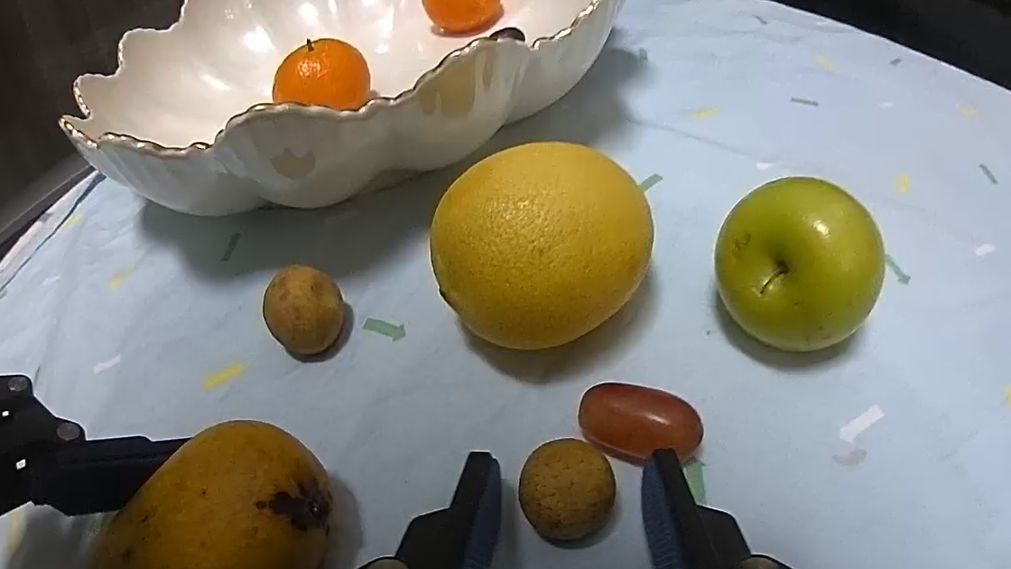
<question>If the robot must push one through a tight opening, which is the safer choice, the yellow fruit at pixel (x=543, y=230) or the small round brown fruit at pixel (x=569, y=487)?
a) the yellow fruit b) the small round brown fruit</question>
<answer>b) the small round brown fruit</answer>
<question>A horizontal line sweeps down the photo from the top edge. Which of the small round brown fruit at pixel (x=569, y=487) or the yellow fruit at pixel (x=543, y=230) does it touch first?
a) the yellow fruit b) the small round brown fruit</question>
<answer>a) the yellow fruit</answer>
